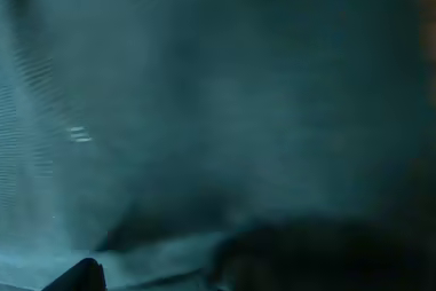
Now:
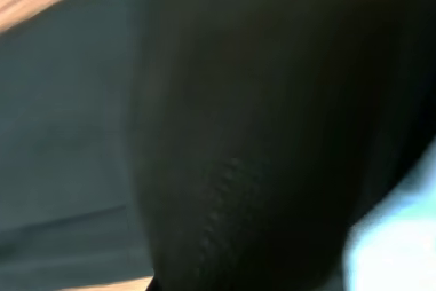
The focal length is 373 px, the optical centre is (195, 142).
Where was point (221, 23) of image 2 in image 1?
out of view
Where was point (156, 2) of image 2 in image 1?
out of view
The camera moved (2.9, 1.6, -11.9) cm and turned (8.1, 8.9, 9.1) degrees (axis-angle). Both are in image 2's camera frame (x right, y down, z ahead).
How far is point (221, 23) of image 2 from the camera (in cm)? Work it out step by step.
Same point in image 1: out of view, so can't triangulate
Depth by eye ~ 16.7 cm
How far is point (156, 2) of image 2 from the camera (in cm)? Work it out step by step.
Same point in image 1: out of view, so can't triangulate
Depth by eye ~ 17.4 cm
